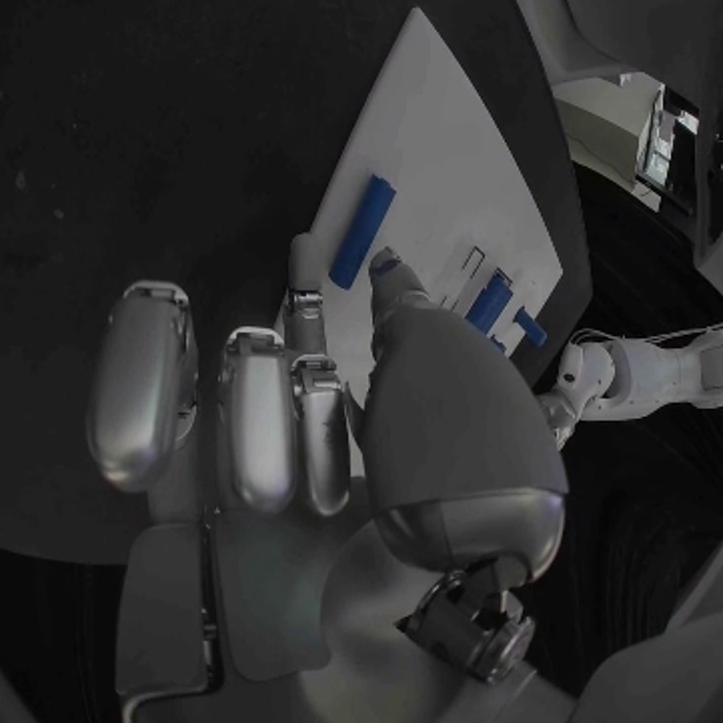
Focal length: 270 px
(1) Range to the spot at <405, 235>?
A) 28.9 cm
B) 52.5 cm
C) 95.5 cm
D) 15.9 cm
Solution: D
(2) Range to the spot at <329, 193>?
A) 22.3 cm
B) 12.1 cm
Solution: B
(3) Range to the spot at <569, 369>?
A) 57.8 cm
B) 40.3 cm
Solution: B
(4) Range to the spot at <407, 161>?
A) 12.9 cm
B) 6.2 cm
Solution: A
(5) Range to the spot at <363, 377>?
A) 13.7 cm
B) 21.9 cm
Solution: B
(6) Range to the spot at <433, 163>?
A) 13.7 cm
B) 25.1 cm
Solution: A
